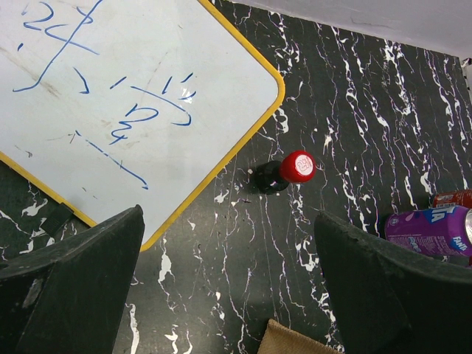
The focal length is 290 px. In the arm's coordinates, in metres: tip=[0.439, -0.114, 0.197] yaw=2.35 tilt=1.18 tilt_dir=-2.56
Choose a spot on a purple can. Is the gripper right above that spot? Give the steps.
Purple can: at (439, 231)
Spot straight below the gripper: (165, 232)
Offset right in the picture ≈ 0.340 m
Offset up in the picture ≈ 0.011 m
Picture right, in the arm's axes = (cos(yaw), sin(yaw)) = (cos(2.35), sin(2.35)) = (-0.703, 0.711)
Picture up, in the arm's axes = (-sin(yaw), cos(yaw)) = (-0.711, -0.703)
Move = offset right * picture right + offset up * picture up = 0.340 * (-0.703, 0.711) + 0.011 * (-0.711, -0.703) = (-0.247, 0.234) m
Goal = tip + move = (0.439, -0.114) + (-0.247, 0.234) = (0.192, 0.120) m
Distance to move = sqrt((-0.247)^2 + 0.234^2) = 0.340 m
Lined up (within 0.02 m)? 0.340 >= 0.02, so no
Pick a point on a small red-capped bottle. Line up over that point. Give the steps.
Small red-capped bottle: at (274, 176)
Spot straight below the gripper: (165, 232)
Offset right in the picture ≈ 0.128 m
Offset up in the picture ≈ 0.072 m
Picture right, in the arm's axes = (cos(yaw), sin(yaw)) = (cos(2.35), sin(2.35)) = (-0.703, 0.711)
Picture up, in the arm's axes = (-sin(yaw), cos(yaw)) = (-0.711, -0.703)
Move = offset right * picture right + offset up * picture up = 0.128 * (-0.703, 0.711) + 0.072 * (-0.711, -0.703) = (-0.141, 0.040) m
Goal = tip + move = (0.439, -0.114) + (-0.141, 0.040) = (0.298, -0.074) m
Distance to move = sqrt((-0.141)^2 + 0.040^2) = 0.147 m
Already lined up (within 0.02 m)? 0.147 >= 0.02, so no
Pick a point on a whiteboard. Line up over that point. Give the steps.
Whiteboard: at (130, 99)
Spot straight below the gripper: (165, 232)
Offset right in the picture ≈ -0.047 m
Offset up in the picture ≈ 0.104 m
Picture right, in the arm's axes = (cos(yaw), sin(yaw)) = (cos(2.35), sin(2.35)) = (-0.703, 0.711)
Picture up, in the arm's axes = (-sin(yaw), cos(yaw)) = (-0.711, -0.703)
Move = offset right * picture right + offset up * picture up = -0.047 * (-0.703, 0.711) + 0.104 * (-0.711, -0.703) = (-0.041, -0.107) m
Goal = tip + move = (0.439, -0.114) + (-0.041, -0.107) = (0.398, -0.221) m
Distance to move = sqrt((-0.041)^2 + (-0.107)^2) = 0.115 m
Already lined up (within 0.02 m)? 0.115 >= 0.02, so no
